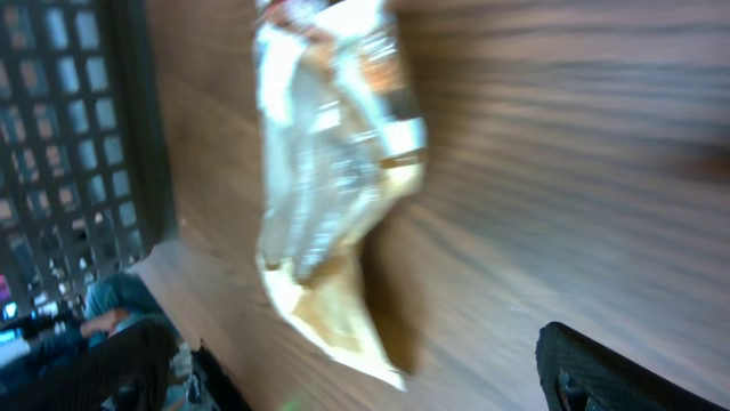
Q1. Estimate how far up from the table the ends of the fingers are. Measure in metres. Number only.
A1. 0.092

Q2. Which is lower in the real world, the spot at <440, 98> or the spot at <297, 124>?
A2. spot at <440, 98>

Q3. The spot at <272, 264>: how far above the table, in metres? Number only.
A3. 0.045

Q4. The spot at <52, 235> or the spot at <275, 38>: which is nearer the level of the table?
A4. spot at <275, 38>

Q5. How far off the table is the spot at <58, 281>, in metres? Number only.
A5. 0.124

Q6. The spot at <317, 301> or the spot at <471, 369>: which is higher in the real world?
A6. spot at <317, 301>

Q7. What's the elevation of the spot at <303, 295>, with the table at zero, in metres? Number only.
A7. 0.041

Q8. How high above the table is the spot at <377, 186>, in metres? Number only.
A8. 0.033

